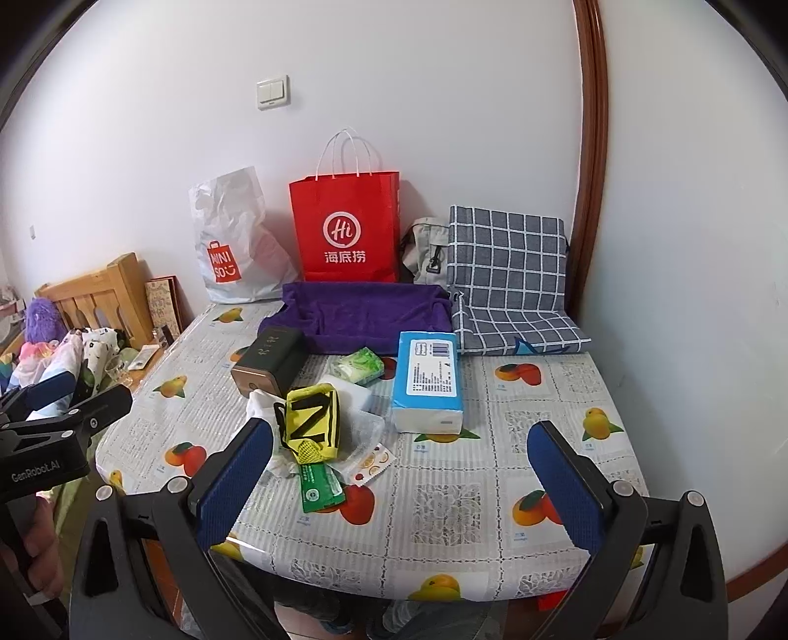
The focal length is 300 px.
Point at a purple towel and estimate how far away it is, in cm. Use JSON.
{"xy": [343, 318], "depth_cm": 61.8}
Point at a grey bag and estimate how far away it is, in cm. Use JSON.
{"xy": [425, 243], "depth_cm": 66.1}
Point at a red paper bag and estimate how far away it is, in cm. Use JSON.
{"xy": [345, 216], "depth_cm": 61.7}
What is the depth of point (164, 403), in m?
0.417
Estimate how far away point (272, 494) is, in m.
0.316
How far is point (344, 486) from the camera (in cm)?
33.3
